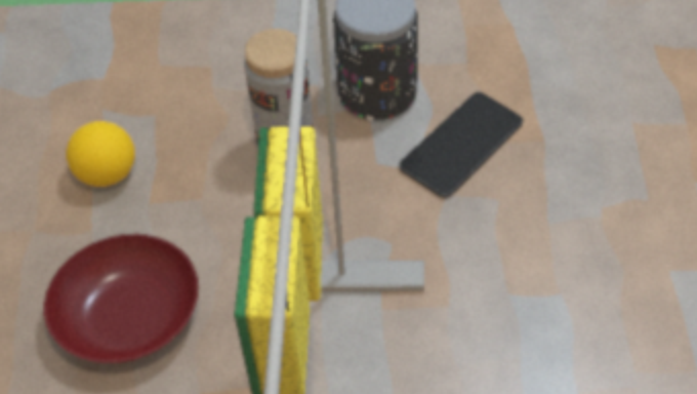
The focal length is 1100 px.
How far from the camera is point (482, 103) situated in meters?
1.219

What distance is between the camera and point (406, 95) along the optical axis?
120.0cm

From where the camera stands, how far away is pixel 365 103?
1.194 meters

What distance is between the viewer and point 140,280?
110.4cm

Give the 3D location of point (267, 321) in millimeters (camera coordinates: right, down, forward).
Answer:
(-41, 64, 588)

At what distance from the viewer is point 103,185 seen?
1156 mm

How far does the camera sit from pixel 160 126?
1226mm

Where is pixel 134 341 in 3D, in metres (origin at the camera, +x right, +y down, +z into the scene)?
(-0.196, 0.133, 1.063)

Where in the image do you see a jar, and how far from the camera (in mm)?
(376, 50), 1126 mm

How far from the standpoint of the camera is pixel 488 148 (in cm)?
118.0

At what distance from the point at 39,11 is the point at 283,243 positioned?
2.877 ft

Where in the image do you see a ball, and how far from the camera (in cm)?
[101, 154], 113.0 cm

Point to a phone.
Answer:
(462, 144)

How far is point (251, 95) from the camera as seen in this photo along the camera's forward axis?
1.114 meters
